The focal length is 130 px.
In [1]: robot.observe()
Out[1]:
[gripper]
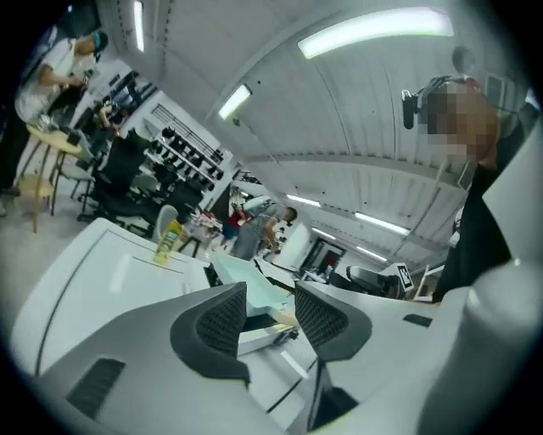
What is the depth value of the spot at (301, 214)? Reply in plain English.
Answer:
That's 4.9 meters.
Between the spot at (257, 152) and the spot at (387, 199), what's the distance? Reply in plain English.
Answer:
Roughly 3.6 meters in a straight line.
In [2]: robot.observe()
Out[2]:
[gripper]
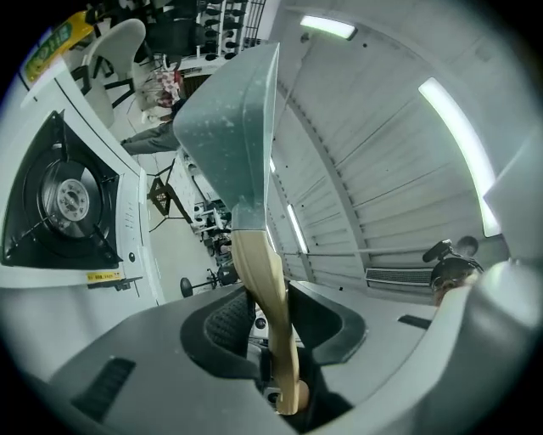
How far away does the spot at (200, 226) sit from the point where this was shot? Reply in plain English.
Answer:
Roughly 3.4 meters from the viewpoint.
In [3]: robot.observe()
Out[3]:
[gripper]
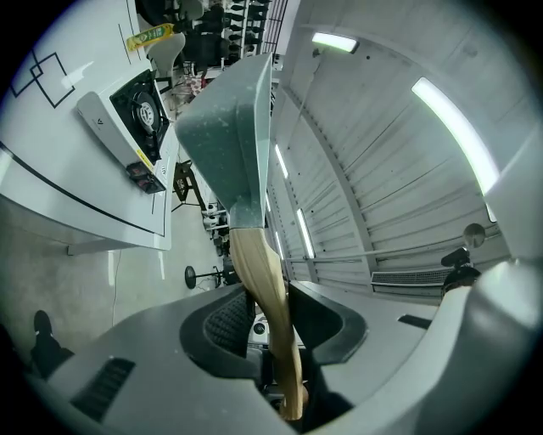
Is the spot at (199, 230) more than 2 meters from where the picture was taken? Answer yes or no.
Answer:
Yes
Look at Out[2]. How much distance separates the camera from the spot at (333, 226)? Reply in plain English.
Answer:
2.4 meters, roughly.
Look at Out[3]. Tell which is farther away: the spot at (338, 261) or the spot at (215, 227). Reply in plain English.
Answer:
The spot at (215, 227) is further away.
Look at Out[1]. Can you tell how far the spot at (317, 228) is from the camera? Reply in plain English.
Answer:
Maybe 4.9 meters.
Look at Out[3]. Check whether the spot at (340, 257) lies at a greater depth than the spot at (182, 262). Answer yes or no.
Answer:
Yes
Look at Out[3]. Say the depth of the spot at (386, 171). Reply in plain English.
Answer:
That's 1.3 meters.
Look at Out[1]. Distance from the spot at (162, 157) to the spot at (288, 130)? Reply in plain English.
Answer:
Somewhere around 3.0 meters.
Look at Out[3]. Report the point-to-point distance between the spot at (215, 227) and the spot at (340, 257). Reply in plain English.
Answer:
Close to 3.5 meters.
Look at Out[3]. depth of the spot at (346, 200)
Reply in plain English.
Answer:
Its depth is about 1.9 meters.
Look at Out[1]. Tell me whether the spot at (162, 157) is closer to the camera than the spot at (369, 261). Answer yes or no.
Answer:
Yes
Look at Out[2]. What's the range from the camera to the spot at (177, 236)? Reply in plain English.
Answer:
It's 2.3 meters away.
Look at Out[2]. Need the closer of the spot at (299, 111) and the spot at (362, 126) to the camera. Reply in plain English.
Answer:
Pretty sure it's the spot at (362, 126).
